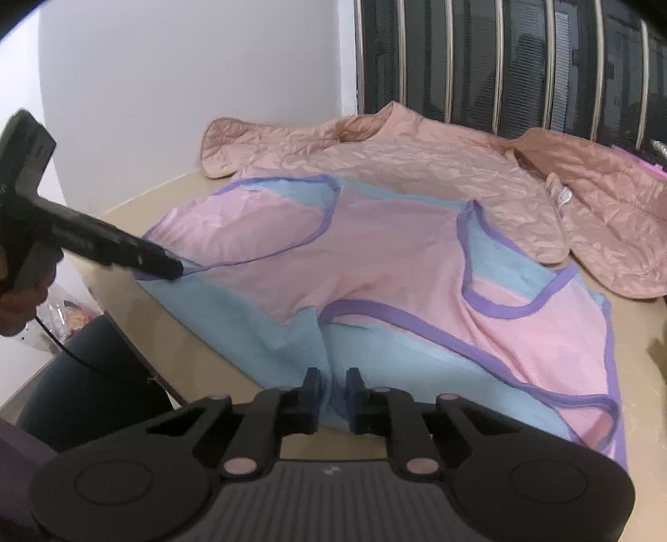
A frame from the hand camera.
d(the tan table located at (138, 216), point (243, 339)): 0.378 m
Euclidean distance point (355, 170) to point (138, 213): 0.375 m
sensor-to-tan table located at (138, 216) distance: 0.424 m
closest between point (559, 380) and point (138, 213): point (559, 380)
